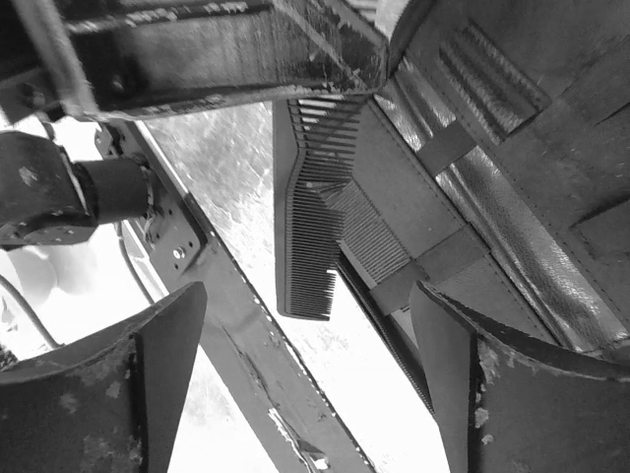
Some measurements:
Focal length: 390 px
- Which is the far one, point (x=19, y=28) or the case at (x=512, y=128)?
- I think the case at (x=512, y=128).
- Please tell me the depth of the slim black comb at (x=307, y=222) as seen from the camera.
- Estimated at 5.8 in.
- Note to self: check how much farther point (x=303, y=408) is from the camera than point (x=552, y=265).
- By about 6.0 in.
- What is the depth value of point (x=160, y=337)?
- 4.2 in from the camera.
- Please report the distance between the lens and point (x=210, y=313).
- I'd estimate 15.3 in.
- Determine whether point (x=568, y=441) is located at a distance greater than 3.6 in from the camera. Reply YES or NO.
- NO
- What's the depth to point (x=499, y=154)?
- Close to 7.3 in.
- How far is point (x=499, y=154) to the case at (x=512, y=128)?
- Roughly 0.7 in in a straight line.
